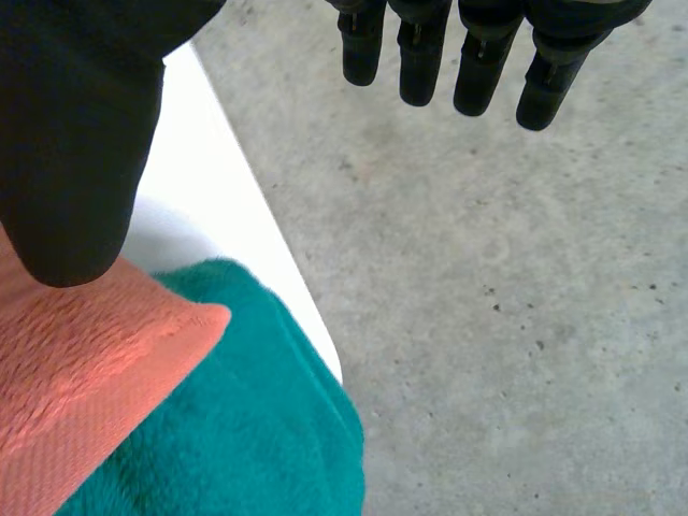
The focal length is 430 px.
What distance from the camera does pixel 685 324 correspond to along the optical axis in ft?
1.64

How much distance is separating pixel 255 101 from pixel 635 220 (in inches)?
18.08

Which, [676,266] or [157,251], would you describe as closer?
[157,251]

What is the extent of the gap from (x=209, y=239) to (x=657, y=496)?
658 mm

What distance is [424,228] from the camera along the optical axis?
0.51 metres

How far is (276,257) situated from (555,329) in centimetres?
35.0

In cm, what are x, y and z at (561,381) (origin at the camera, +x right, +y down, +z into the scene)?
(28.1, 16.1, 53.4)

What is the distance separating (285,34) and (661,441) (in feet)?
2.24

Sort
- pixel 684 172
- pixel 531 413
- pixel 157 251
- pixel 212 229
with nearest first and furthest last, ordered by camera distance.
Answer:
1. pixel 157 251
2. pixel 212 229
3. pixel 684 172
4. pixel 531 413

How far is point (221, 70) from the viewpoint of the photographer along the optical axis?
19.28 inches

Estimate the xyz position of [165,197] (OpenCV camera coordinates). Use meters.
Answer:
(-0.122, -0.040, 0.293)

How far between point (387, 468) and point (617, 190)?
463 millimetres

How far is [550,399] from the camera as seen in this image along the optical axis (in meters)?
0.54

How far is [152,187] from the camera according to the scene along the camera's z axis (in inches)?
11.13

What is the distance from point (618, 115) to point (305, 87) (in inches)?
13.60

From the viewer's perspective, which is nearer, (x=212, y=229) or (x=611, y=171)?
(x=212, y=229)

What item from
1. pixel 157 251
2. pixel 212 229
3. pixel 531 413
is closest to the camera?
pixel 157 251

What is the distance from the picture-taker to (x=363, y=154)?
0.49 m

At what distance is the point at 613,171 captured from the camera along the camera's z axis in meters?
0.47

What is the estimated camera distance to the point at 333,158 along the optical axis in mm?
500

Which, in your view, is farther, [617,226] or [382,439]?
[382,439]

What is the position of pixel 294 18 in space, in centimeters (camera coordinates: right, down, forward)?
(-5.2, -26.2, 46.8)

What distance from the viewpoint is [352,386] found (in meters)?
0.57
